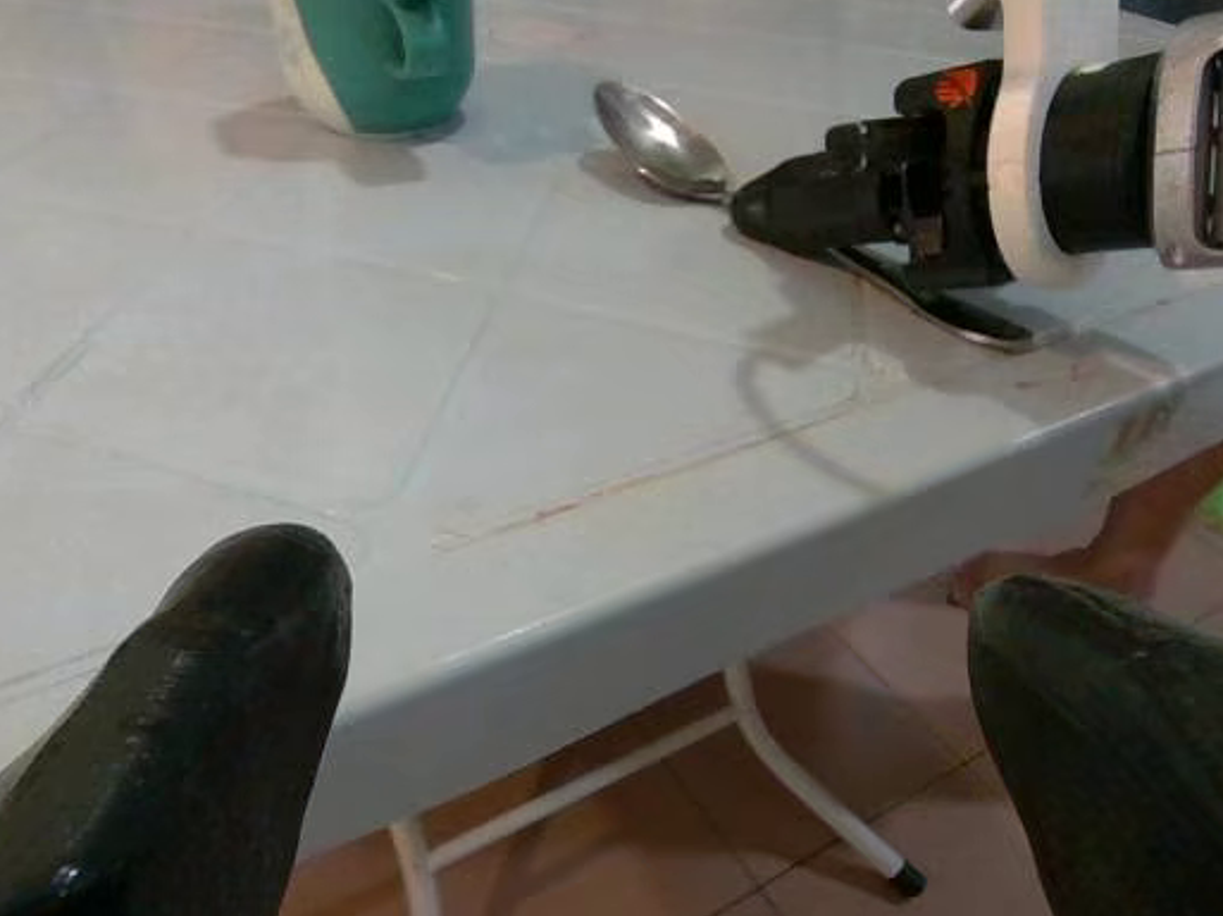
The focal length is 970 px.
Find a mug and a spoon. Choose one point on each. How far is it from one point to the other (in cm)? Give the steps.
Mug: pixel (382, 46), depth: about 34.6 cm
Spoon: pixel (659, 137), depth: about 35.3 cm
Gap in the image plane: about 10.4 cm
Depth gap = 35.3 - 34.6 = 0.7 cm
Distance = sqrt(gap in the image plane^2 + depth gap^2) = sqrt(10.4^2 + 0.7^2) = 10.4 cm
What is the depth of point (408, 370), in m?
0.260
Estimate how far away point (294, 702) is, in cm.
8.4
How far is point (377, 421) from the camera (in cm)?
24.3
